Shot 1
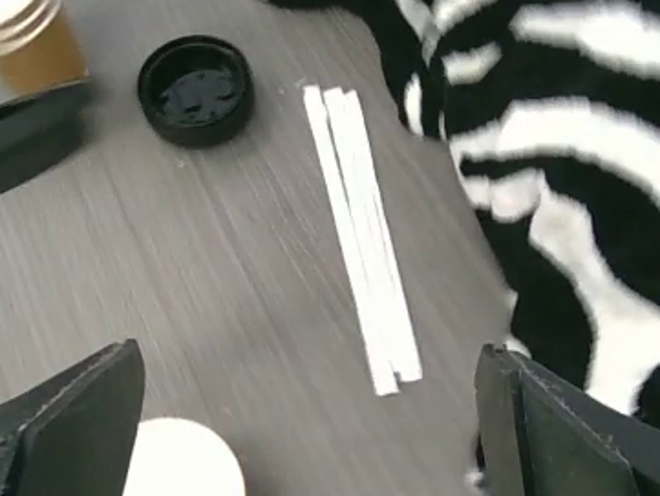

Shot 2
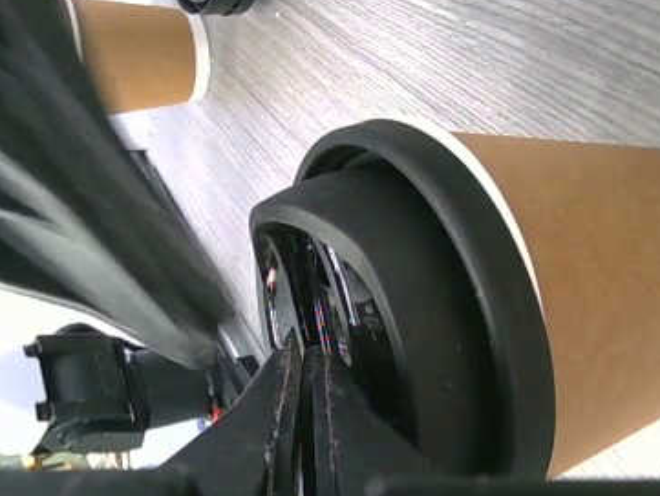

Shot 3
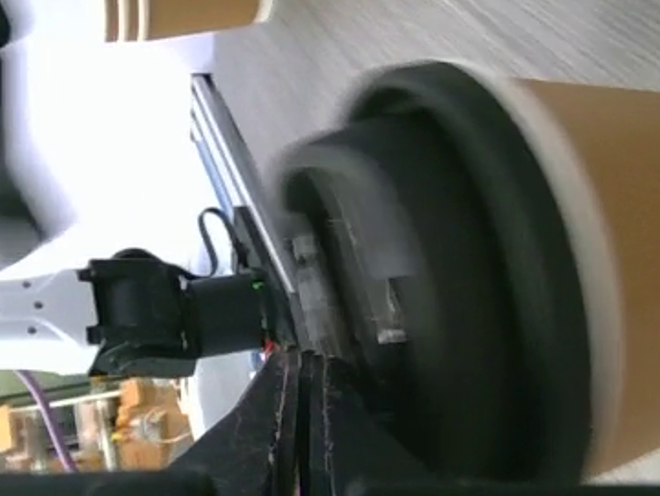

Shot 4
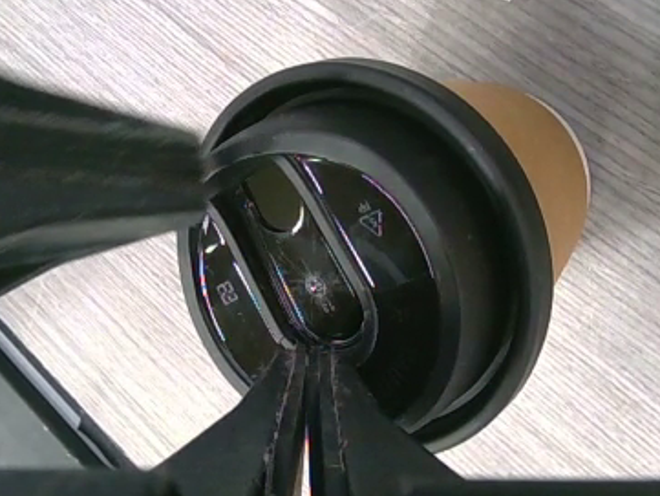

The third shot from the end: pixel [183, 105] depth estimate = 22.7 inches.
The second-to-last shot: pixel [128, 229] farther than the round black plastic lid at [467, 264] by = 30.6 inches.
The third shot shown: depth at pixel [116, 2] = 17.5 inches.
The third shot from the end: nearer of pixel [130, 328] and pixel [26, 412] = Pixel [130, 328].
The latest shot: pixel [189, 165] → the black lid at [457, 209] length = 1.9 inches.
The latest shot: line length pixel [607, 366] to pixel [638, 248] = 1.6 inches.
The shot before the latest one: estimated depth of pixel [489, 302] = 4.1 inches.
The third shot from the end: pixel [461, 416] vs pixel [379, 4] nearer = Pixel [461, 416].
